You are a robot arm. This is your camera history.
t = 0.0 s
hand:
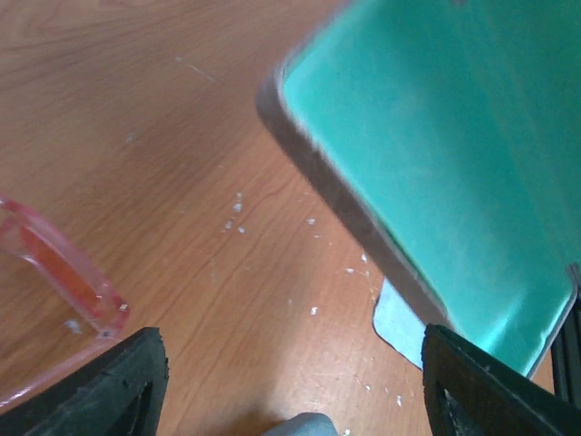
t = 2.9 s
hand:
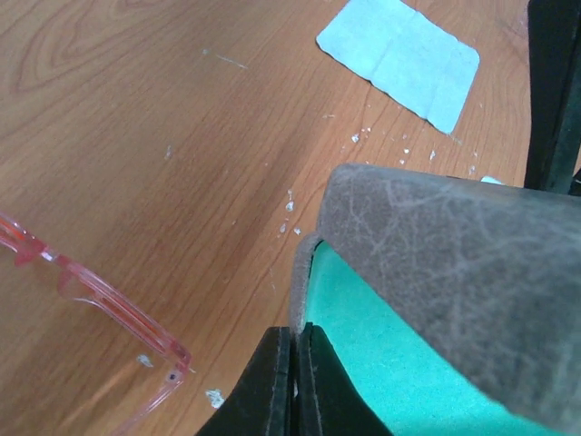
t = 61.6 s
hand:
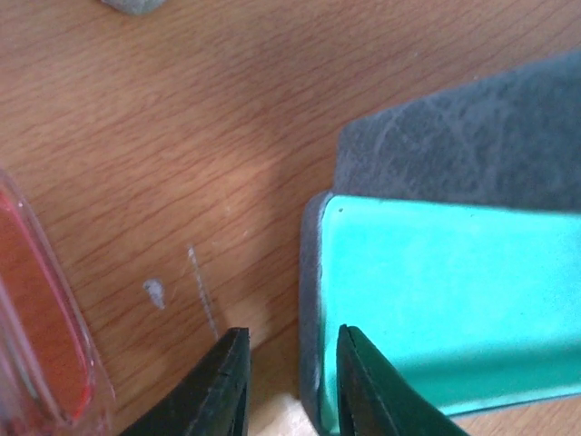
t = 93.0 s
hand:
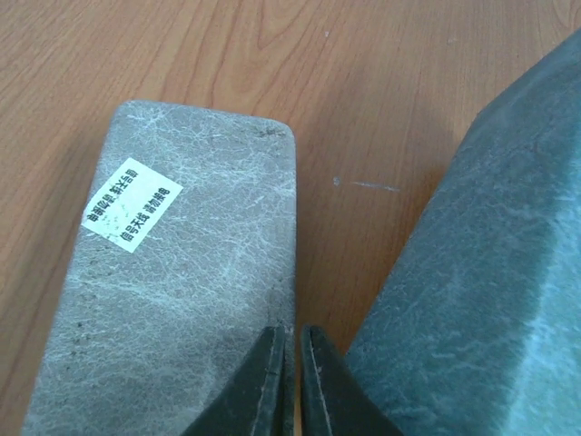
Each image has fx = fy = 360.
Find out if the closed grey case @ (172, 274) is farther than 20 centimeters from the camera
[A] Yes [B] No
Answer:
B
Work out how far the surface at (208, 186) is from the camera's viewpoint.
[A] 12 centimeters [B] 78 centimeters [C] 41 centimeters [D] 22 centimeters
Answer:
A
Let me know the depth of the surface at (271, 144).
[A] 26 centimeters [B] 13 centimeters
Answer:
B
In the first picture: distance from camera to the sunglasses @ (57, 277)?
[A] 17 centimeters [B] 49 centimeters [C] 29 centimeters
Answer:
A
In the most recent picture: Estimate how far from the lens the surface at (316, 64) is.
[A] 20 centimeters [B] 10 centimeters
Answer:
A
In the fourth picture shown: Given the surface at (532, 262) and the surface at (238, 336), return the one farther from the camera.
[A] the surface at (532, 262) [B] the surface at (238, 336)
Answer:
B
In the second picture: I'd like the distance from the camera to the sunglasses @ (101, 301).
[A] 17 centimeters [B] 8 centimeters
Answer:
A
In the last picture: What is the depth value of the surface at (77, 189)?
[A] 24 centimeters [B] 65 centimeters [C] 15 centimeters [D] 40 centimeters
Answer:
C
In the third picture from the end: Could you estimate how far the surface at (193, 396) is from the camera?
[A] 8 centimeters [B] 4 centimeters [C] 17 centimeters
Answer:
C
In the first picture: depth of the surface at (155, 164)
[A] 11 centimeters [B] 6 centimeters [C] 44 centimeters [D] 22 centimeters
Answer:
D
